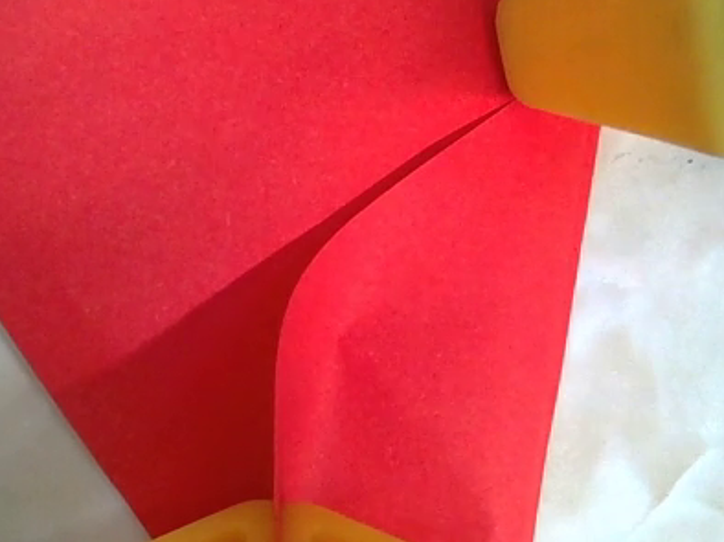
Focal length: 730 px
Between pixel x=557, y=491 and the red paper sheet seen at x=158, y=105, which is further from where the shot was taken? Pixel x=557, y=491
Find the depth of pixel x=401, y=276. 0.101 meters
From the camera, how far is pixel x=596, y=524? 0.120 meters
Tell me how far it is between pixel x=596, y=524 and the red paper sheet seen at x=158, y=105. 0.093 meters
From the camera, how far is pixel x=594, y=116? 0.090 meters
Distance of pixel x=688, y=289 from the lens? 0.127 meters
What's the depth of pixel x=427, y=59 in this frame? 0.102 meters
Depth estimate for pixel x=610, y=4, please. 0.081 meters
